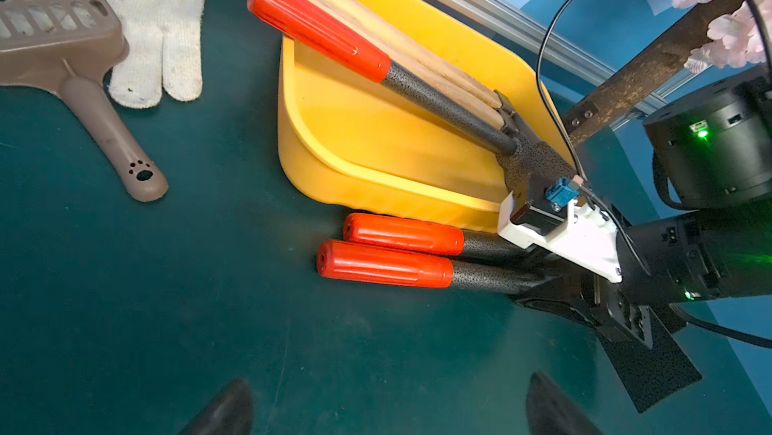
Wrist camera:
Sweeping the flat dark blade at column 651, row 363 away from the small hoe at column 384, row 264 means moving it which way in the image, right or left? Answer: Right.
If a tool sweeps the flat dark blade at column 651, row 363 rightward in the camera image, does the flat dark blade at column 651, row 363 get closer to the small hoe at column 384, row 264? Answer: No.
